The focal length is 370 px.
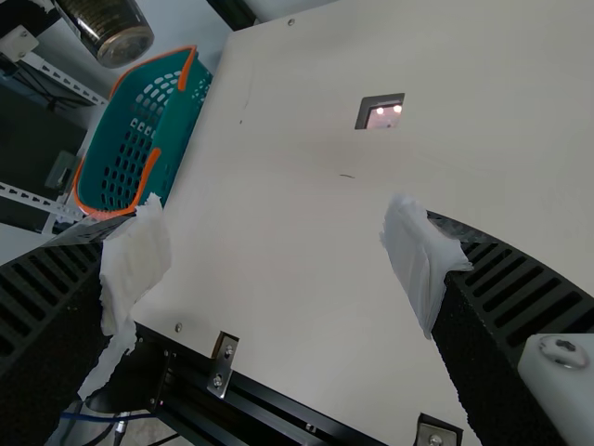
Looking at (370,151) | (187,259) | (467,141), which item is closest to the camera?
(467,141)

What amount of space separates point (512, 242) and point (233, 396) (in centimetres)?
38.1

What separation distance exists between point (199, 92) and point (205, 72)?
2.11 inches

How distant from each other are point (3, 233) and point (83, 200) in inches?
19.86

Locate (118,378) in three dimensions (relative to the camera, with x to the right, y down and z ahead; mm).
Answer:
(-252, 219, 507)

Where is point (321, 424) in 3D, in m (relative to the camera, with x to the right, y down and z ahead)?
(0.026, 0.221, 0.397)

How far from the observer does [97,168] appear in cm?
78.8

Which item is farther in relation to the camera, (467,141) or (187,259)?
(187,259)

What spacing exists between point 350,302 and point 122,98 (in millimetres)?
743

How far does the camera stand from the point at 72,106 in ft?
3.96

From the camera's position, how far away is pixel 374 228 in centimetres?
43.9

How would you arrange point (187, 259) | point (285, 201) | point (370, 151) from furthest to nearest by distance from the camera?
point (187, 259) → point (285, 201) → point (370, 151)

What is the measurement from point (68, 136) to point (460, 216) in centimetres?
119.9

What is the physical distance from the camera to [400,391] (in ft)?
1.20

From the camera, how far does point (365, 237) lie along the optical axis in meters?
0.44

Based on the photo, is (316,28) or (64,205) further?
(64,205)

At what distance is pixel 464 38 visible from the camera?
45.5cm

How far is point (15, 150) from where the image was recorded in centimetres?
101.9

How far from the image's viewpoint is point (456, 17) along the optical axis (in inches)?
18.57

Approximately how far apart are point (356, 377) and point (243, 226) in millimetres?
274

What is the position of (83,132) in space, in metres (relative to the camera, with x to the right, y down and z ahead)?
(-0.700, -0.294, 1.177)

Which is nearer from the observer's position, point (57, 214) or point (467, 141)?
point (467, 141)

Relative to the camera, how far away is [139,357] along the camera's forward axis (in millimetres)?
544
